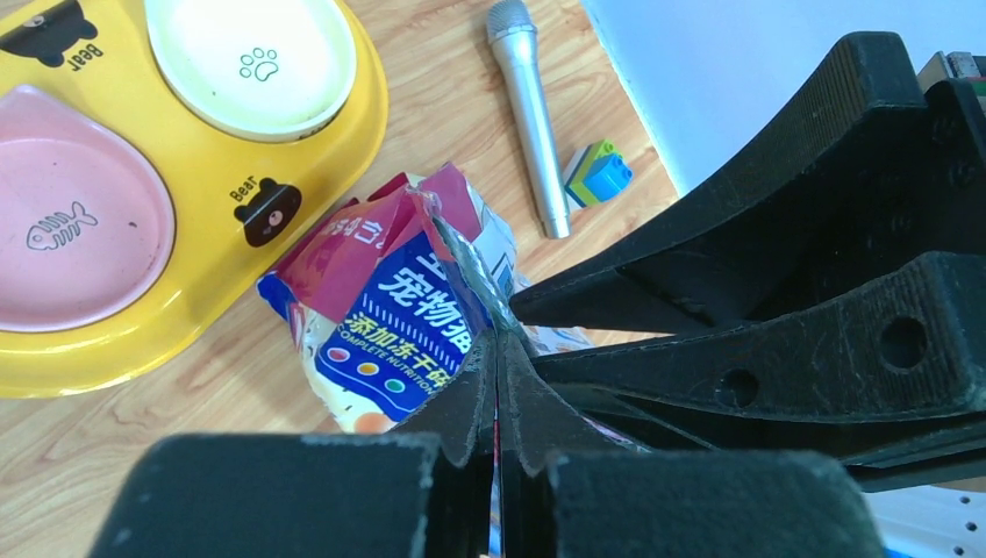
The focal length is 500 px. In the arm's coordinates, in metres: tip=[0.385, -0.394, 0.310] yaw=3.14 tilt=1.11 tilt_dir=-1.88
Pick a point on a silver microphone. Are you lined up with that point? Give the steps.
Silver microphone: pixel (512, 31)
Going straight down, the gripper lands at: (306, 344)
Offset right in the picture: about 0.157 m
Offset up in the picture: about 0.294 m
Picture right, in the arm's axes = (cos(yaw), sin(yaw)) = (cos(3.14), sin(3.14)) = (-1.000, 0.002)
Picture up, in the arm's axes = (-sin(yaw), cos(yaw)) = (-0.002, -1.000)
Move = offset right * picture right + offset up * picture up = 0.157 * (-1.000, 0.002) + 0.294 * (-0.002, -1.000) = (-0.158, -0.294) m
Target = tip + move = (0.385, -0.394) + (-0.158, -0.294) = (0.227, -0.688) m
Length of the move = sqrt((-0.158)^2 + (-0.294)^2) = 0.334 m
Lined up (within 0.02 m)? 0.334 >= 0.02, so no
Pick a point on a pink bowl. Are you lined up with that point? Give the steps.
Pink bowl: pixel (87, 212)
Going straight down, the gripper lands at: (306, 344)
Offset right in the picture: about -0.142 m
Offset up in the picture: about 0.081 m
Picture right, in the arm's axes = (cos(yaw), sin(yaw)) = (cos(3.14), sin(3.14)) = (-1.000, 0.002)
Picture up, in the arm's axes = (-sin(yaw), cos(yaw)) = (-0.002, -1.000)
Move = offset right * picture right + offset up * picture up = -0.142 * (-1.000, 0.002) + 0.081 * (-0.002, -1.000) = (0.142, -0.081) m
Target = tip + move = (0.385, -0.394) + (0.142, -0.081) = (0.527, -0.475) m
Length of the move = sqrt(0.142^2 + (-0.081)^2) = 0.163 m
Lined up (within 0.02 m)? 0.163 >= 0.02, so no
